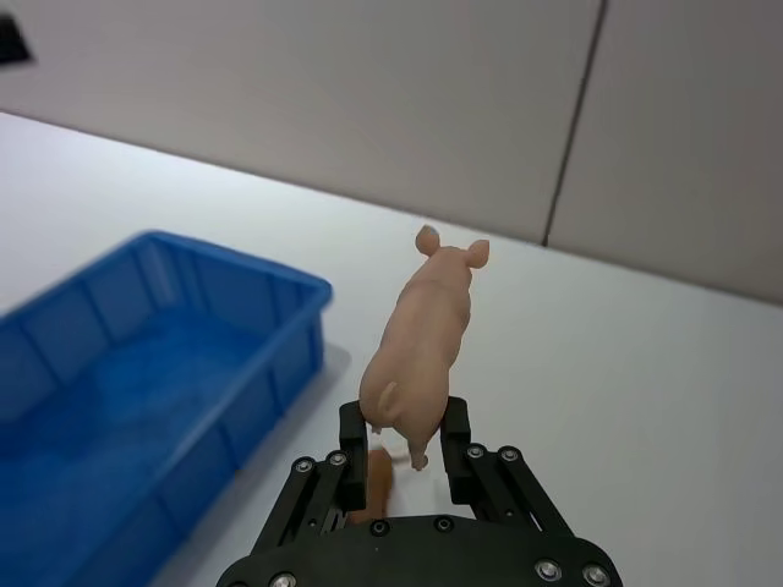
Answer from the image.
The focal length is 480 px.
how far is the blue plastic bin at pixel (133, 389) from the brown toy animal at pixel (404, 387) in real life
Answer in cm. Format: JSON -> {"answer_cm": 28.2}
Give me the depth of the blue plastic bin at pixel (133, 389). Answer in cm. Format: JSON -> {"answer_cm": 35.0}
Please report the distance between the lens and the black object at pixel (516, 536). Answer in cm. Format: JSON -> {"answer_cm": 9.3}
